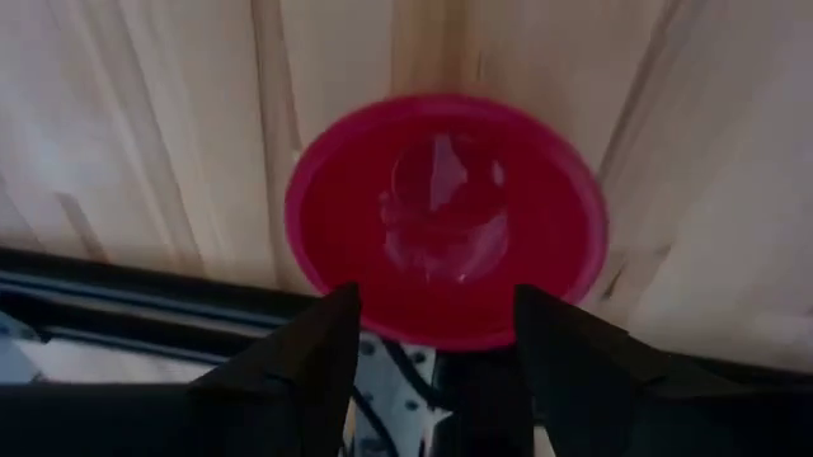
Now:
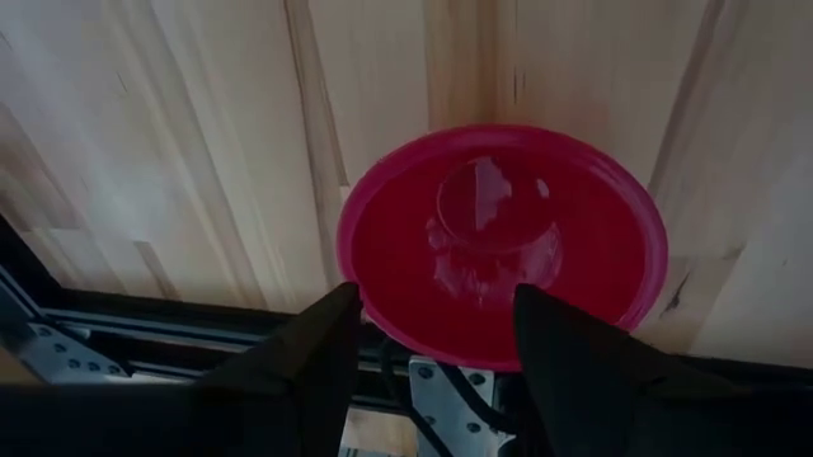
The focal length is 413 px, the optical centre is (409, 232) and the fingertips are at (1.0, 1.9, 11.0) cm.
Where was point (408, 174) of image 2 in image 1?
[364, 136]
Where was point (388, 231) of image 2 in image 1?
[338, 198]
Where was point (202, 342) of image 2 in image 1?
[134, 308]
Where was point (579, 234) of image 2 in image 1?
[529, 216]
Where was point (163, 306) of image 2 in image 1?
[88, 268]
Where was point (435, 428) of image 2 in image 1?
[373, 405]
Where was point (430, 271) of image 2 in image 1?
[379, 245]
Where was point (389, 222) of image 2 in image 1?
[340, 188]
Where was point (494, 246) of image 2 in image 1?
[447, 224]
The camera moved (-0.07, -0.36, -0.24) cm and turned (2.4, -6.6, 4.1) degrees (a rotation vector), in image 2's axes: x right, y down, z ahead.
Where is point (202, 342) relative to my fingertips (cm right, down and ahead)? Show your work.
Same point in image 1: (134, 308)
Lens distortion: small
Corrected for the turn = (134, 308) rotated by (-2.4, 6.6, -4.1) degrees = (202, 337)
Parallax in y = 337 - 342 = -5 px, too small to triangulate
Estimated depth ≈ 28.8 cm
Right of the camera ≈ -14.6 cm
Down from the camera ≈ 7.7 cm
From the fingertips = (right, down, depth) - fingertips = (-14.6, 7.7, 28.8) - (1.0, 1.9, 11.0) = (-15.6, 5.8, 17.8) cm
Between the fingers? no
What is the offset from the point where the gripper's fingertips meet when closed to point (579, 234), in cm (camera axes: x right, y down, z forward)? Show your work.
Same point in image 1: (529, 216)
Lens distortion: small, but the parallax is too slight for a reliable depth
Estimated depth ≈ 16.4 cm
Right of the camera = (x - centre x) · depth / focal length = (579 - 409) · 16.4 / 413 = 6.8 cm
Down from the camera = (y - centre y) · depth / focal length = (234 - 232) · 16.4 / 413 = 0.1 cm
From the fingertips = (right, down, depth) - fingertips = (6.8, 0.1, 16.4) - (1.0, 1.9, 11.0) = (5.8, -1.8, 5.4) cm
Between the fingers? no
